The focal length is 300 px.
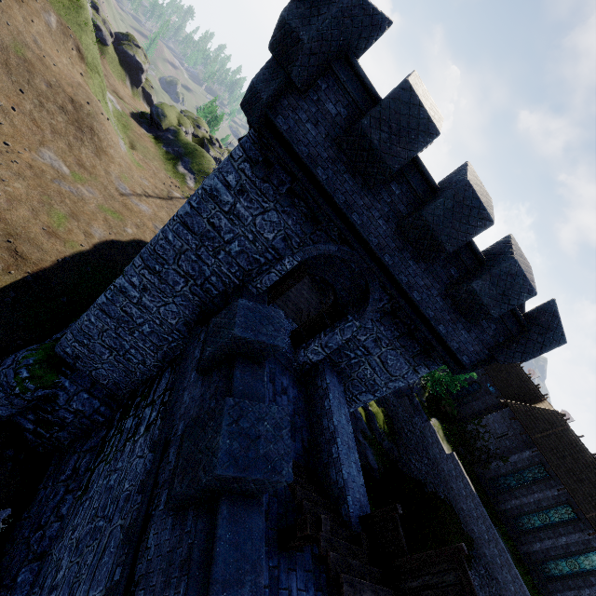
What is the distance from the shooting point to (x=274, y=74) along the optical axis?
6777 mm

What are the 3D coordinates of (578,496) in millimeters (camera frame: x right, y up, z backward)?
(22819, -16158, -24219)

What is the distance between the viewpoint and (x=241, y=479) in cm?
479

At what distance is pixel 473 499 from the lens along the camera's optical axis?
24891 millimetres

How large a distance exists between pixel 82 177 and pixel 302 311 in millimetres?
20326

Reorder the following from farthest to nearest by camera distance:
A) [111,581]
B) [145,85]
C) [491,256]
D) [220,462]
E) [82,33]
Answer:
[145,85] → [82,33] → [491,256] → [111,581] → [220,462]

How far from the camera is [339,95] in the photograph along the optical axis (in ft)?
22.3

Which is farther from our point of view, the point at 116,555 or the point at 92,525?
the point at 92,525

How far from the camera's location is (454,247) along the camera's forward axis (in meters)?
7.61

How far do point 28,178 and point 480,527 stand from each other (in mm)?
40974

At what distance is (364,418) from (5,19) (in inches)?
1658

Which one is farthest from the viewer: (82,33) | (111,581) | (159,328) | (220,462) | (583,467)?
(82,33)

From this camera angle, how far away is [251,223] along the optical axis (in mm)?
8859

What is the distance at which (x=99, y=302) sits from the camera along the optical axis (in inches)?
429

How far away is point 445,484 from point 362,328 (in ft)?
82.0

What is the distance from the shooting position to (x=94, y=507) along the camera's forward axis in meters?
9.02

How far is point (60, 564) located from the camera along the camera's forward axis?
331 inches

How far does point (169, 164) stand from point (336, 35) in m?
36.0

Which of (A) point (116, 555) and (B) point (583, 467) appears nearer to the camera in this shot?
(A) point (116, 555)

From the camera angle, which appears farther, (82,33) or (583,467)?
(82,33)

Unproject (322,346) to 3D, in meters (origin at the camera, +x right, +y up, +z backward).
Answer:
(0.87, -1.72, -10.49)

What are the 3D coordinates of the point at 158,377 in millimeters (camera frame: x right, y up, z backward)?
(-5384, -3079, -11523)

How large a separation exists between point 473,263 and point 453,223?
5.42 feet
